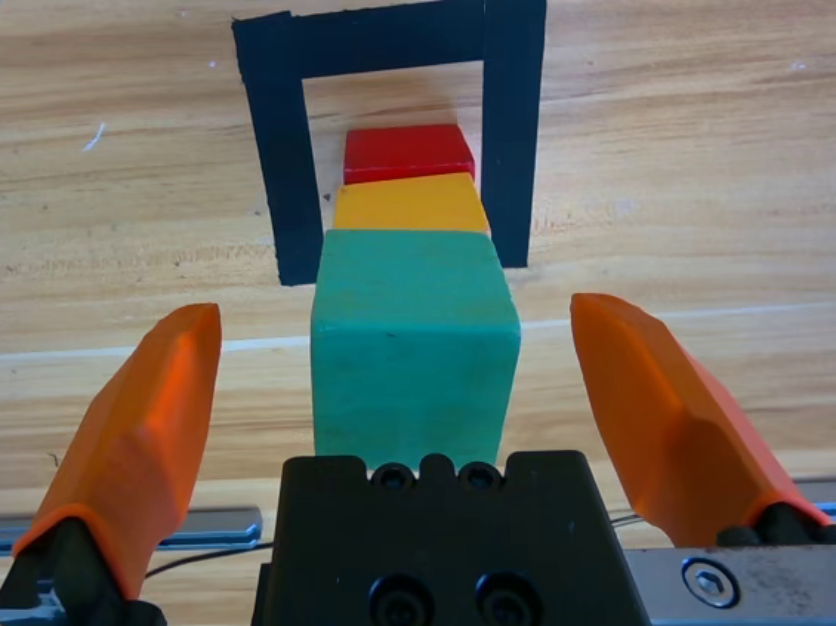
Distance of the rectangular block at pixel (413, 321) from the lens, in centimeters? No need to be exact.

Its depth is about 11 cm.

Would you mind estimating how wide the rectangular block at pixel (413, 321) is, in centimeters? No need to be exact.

4 cm, roughly.

